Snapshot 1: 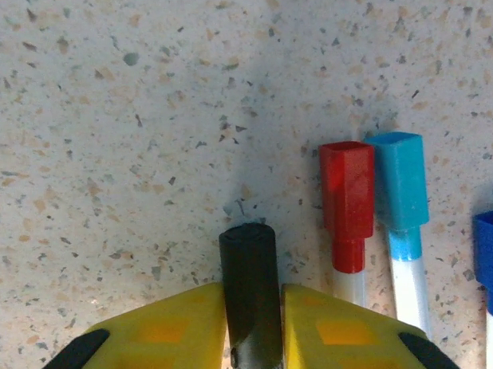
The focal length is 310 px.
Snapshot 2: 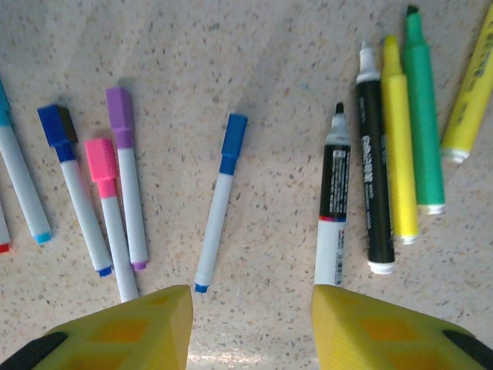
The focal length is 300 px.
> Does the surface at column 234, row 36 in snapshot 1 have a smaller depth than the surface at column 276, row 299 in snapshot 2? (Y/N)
Y
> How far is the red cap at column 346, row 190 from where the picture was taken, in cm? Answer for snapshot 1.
approx. 7.7 centimetres
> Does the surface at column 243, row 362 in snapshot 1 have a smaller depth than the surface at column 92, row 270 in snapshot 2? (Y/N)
Y
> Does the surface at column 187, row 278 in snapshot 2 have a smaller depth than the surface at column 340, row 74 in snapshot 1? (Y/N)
N
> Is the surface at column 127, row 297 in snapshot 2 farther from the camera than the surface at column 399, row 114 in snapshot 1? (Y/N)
Y
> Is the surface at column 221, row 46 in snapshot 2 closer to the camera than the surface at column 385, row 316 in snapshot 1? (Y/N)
N
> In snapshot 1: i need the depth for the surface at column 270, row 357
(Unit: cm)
approx. 8.2 centimetres
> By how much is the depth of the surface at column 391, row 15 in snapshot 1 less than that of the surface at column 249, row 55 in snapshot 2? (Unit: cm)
10.4 centimetres
